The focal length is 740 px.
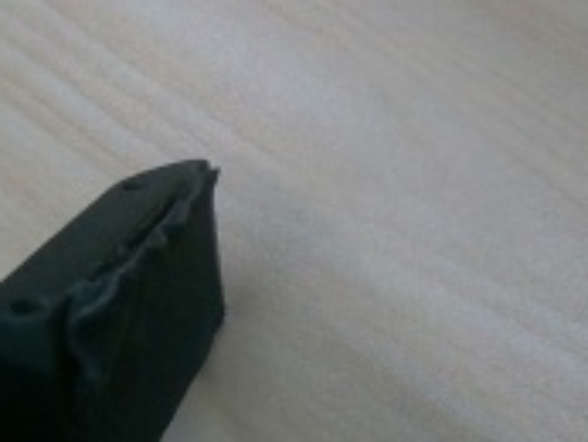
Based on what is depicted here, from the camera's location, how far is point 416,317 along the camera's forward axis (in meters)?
0.106

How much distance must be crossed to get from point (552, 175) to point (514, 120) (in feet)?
0.037

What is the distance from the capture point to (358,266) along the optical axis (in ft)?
0.363

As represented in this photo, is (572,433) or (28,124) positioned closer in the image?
(572,433)

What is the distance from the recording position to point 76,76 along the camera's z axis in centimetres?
13.2

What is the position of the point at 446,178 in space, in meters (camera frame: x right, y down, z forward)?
(0.024, -0.007, 0.113)

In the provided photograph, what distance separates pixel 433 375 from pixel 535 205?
0.030 metres

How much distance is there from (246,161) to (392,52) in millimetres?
31

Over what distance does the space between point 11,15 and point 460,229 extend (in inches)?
3.49

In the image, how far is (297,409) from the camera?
10.5cm

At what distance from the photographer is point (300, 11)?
13.0 cm

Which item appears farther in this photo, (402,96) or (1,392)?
(402,96)

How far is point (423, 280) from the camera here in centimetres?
10.8

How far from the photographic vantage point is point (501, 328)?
0.340 feet

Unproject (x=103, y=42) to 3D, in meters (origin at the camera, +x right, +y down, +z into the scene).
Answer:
(-0.032, -0.031, 0.134)

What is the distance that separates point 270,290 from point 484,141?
1.59 inches

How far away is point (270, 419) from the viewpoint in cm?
10.5

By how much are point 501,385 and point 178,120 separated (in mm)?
66

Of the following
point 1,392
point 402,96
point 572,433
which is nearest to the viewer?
point 1,392

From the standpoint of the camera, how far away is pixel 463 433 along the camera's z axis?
0.099m

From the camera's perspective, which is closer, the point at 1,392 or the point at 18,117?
the point at 1,392

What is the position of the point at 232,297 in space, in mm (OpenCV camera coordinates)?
(-8, 11, 112)

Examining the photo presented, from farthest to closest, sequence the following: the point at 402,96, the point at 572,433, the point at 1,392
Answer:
the point at 402,96 > the point at 572,433 > the point at 1,392
